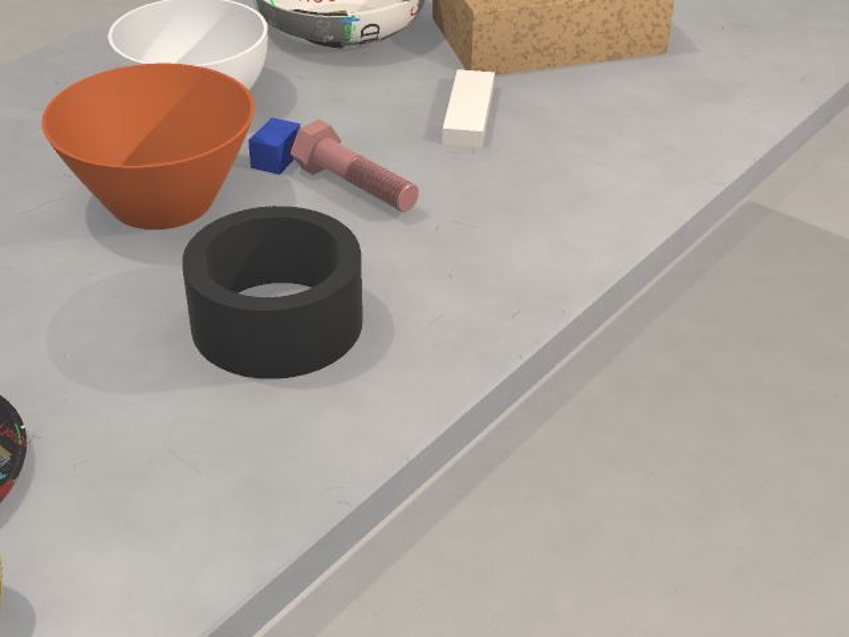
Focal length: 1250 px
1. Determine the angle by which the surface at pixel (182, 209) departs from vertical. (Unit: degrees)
28 deg
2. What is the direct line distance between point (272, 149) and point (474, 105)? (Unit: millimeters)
157 mm
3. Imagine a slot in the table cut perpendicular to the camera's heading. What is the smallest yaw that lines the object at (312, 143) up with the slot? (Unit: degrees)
44 deg
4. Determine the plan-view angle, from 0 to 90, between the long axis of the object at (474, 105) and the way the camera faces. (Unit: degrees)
7 deg
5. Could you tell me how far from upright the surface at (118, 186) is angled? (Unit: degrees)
25 deg
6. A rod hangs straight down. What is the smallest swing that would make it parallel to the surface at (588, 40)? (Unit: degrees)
0 deg
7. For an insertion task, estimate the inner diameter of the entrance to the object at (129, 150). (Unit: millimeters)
126 mm
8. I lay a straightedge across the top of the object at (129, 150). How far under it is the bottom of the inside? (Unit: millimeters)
58 mm
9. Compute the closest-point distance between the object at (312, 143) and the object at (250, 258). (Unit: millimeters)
73 mm
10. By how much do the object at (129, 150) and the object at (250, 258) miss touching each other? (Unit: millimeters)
42 mm
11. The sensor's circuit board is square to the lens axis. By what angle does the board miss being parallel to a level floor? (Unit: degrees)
51 deg
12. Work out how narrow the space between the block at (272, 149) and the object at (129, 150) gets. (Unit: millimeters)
21 mm
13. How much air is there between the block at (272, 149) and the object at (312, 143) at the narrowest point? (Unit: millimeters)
5 mm
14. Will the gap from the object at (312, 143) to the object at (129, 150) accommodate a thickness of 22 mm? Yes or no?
yes
